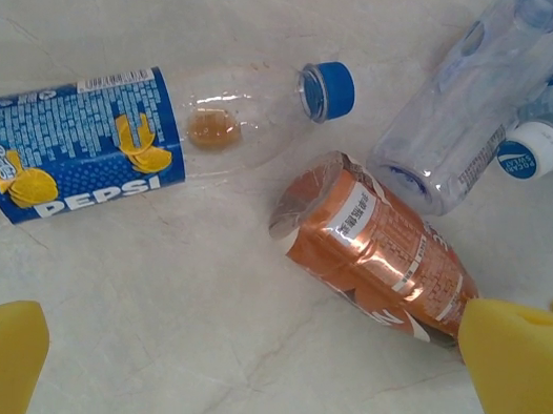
Sliding the white cap @ (534, 149) over to the blue cap @ (335, 76) would move it in the image in this vertical direction: up.
To reach the blue cap @ (335, 76), the white cap @ (534, 149) would have to move horizontally in the image, toward the left.
